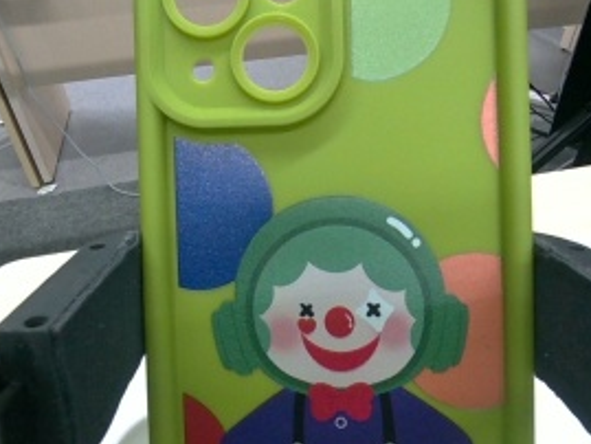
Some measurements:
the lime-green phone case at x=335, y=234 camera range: 89 millimetres
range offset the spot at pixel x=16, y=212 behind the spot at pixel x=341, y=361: 1340 millimetres
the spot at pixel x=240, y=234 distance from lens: 90 millimetres
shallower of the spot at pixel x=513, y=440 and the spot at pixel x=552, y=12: the spot at pixel x=513, y=440
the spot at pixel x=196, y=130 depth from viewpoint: 90 millimetres
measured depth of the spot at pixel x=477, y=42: 89 millimetres
